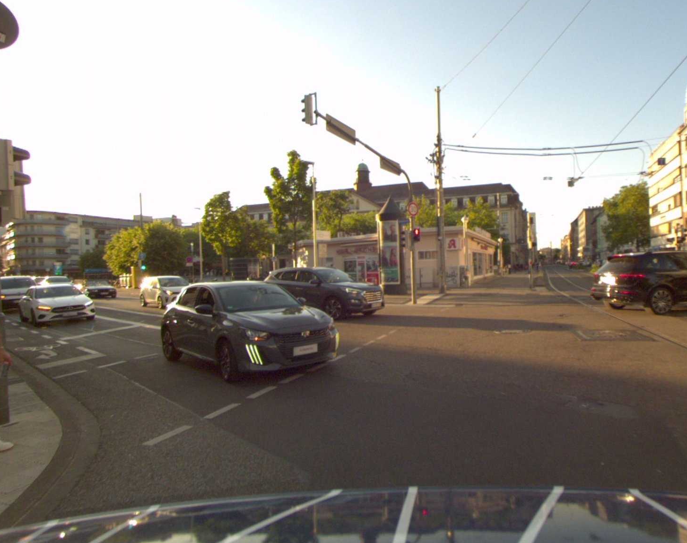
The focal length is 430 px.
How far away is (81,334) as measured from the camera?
15315 mm

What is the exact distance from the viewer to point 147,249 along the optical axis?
50530mm

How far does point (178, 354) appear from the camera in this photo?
26.0ft

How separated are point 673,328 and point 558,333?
283cm

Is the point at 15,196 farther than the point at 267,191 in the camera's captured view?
No

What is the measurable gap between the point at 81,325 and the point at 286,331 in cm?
1432

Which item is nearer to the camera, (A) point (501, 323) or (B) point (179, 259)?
(A) point (501, 323)

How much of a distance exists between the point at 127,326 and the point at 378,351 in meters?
11.0

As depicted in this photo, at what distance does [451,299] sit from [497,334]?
1038 centimetres

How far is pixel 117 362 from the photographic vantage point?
380 inches

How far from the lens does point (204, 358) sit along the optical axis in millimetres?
7054

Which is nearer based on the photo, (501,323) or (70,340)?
(501,323)

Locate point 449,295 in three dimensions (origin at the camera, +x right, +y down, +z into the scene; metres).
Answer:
(5.68, 1.26, 22.04)

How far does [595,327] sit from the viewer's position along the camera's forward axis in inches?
387

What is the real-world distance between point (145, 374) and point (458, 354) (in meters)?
5.63

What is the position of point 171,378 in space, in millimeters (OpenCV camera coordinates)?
(-2774, 1782, 7772)

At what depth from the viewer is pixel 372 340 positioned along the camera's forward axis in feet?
32.7

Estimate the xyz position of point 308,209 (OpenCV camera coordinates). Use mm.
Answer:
(-1751, -3561, 25311)

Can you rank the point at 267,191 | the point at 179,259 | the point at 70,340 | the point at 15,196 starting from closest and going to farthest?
the point at 15,196 → the point at 70,340 → the point at 267,191 → the point at 179,259

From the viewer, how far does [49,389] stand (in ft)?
25.2

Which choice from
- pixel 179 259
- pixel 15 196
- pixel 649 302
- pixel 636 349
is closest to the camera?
pixel 15 196

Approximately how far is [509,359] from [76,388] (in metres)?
7.07

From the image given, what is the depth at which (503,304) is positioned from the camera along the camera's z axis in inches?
644
